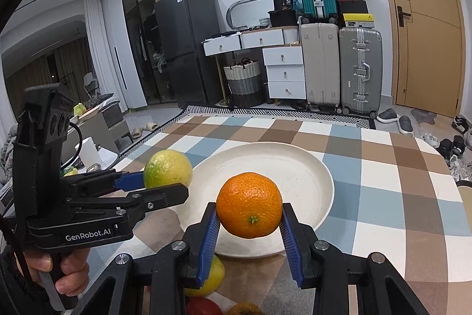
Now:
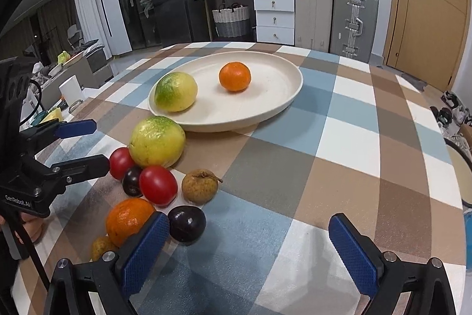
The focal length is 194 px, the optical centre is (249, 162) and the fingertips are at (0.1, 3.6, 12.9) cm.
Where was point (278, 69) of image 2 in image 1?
[306, 164]
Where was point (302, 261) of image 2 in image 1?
out of view
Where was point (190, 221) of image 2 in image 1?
out of view
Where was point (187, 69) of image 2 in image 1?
[212, 163]
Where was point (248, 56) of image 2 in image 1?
[273, 147]
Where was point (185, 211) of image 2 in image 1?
out of view
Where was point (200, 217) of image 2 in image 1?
out of view
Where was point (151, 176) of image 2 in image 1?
[199, 309]
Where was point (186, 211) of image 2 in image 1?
out of view
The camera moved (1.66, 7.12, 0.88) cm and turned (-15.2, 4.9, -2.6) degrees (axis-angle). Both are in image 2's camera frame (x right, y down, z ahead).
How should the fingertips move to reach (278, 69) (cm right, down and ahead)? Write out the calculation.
Match in image 1: (306, 164)
Lens distortion: too large to triangulate
Depth by eye ≈ 25.8 cm
Right of the camera ≈ 4.3 cm
Down from the camera ≈ -13.6 cm
From the fingertips = (right, down, depth) - fingertips = (4.3, -13.6, 25.8) - (0.1, 3.6, 12.9) = (4.2, -17.2, 12.9) cm
Would the fingertips close on that exact spot? no
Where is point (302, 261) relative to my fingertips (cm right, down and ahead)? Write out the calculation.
Match in image 1: out of view, so can't triangulate
Depth by eye ≈ 11.2 cm
Right of the camera ≈ 3.5 cm
Down from the camera ≈ 6.5 cm
From the fingertips = (right, down, depth) - fingertips = (3.5, 6.5, 11.2) - (0.1, 3.6, 12.9) = (3.4, 2.9, -1.7) cm
Would the fingertips close on that exact spot? no
